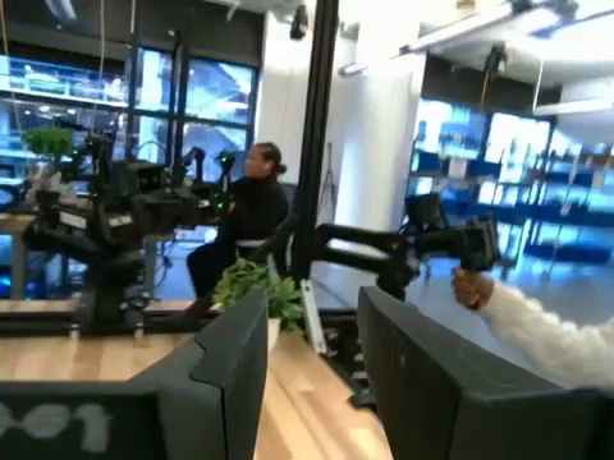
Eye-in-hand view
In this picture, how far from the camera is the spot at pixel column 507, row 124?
483.1 cm
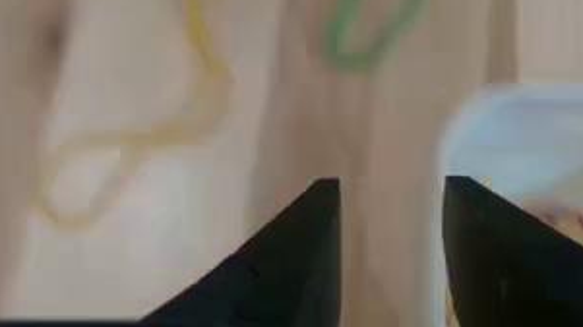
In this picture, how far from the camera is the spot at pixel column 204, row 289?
6.9 cm
